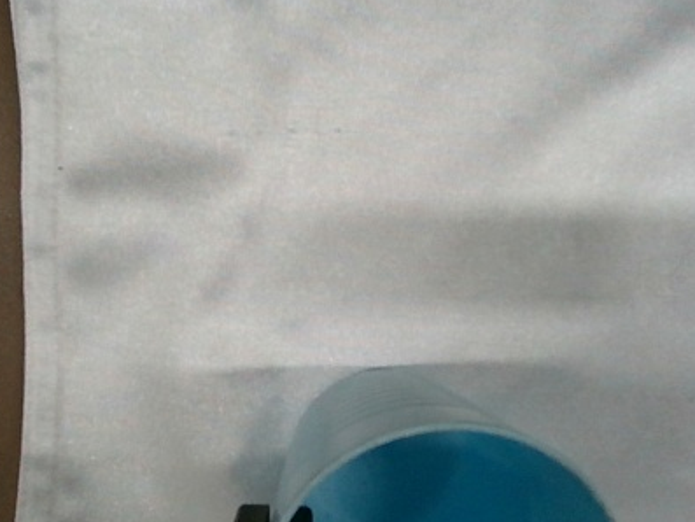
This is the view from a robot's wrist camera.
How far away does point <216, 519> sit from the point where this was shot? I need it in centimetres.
Along the camera's viewing axis, point <216, 519> is 20.2 centimeters out.
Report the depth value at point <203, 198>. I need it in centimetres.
The range from the camera to point <203, 198> is 20.1 centimeters.
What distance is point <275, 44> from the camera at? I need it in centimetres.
The depth at point <275, 44> is 20.1 centimeters.
